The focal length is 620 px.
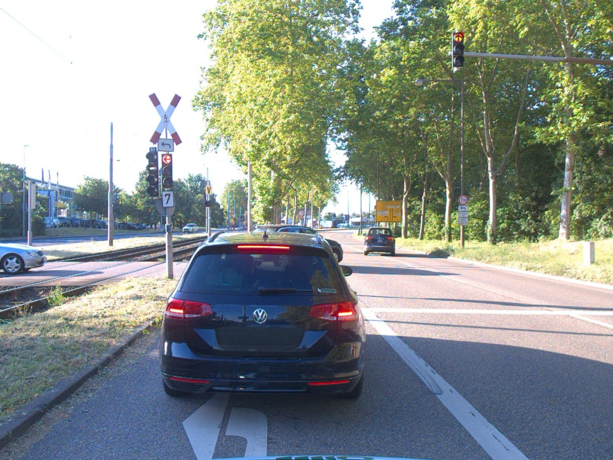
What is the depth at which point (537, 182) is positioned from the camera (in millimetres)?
50462

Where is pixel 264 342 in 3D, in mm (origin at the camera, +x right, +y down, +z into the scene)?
(-318, 814, 4711)

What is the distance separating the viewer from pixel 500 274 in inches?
844

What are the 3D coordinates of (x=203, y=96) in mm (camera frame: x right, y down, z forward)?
(-9648, -11944, 57753)

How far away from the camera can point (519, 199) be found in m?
51.9

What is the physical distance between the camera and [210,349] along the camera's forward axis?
15.5 ft

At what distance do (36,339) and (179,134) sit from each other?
8829 millimetres

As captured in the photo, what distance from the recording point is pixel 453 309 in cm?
1186

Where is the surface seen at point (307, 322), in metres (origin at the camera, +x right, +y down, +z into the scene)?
(0.01, 0.67, 4.70)

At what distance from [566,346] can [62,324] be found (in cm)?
679

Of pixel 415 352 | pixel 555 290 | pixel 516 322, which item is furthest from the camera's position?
pixel 555 290

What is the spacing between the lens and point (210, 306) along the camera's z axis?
187 inches

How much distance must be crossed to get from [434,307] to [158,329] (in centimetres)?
572

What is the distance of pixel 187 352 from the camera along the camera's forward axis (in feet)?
15.5

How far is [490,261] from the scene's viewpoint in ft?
92.1

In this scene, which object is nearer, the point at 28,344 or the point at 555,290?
the point at 28,344

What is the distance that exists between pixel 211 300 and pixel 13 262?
16.5 metres

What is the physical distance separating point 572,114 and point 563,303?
21.5m

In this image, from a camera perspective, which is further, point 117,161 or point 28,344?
point 117,161

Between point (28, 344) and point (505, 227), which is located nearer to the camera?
point (28, 344)

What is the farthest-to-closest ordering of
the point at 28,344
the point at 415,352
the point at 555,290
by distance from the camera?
1. the point at 555,290
2. the point at 415,352
3. the point at 28,344

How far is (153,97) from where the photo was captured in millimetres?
15218

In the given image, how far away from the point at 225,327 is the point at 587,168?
37.8 metres
